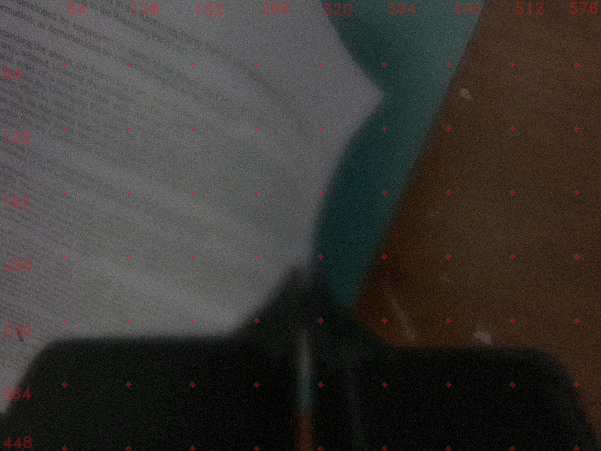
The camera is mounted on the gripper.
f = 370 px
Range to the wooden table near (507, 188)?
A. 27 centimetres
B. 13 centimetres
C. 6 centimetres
B
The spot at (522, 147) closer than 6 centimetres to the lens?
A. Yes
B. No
B
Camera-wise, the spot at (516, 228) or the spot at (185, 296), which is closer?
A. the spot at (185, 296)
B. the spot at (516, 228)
B
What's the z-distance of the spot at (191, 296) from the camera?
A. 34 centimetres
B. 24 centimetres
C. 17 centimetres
C
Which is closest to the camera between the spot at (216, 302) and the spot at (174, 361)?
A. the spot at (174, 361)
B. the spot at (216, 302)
A
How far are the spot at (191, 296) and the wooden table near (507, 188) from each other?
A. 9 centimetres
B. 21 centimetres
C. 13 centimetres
C
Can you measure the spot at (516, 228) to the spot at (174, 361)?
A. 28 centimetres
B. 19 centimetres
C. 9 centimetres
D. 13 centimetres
D
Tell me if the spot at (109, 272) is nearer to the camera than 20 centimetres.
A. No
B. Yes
B
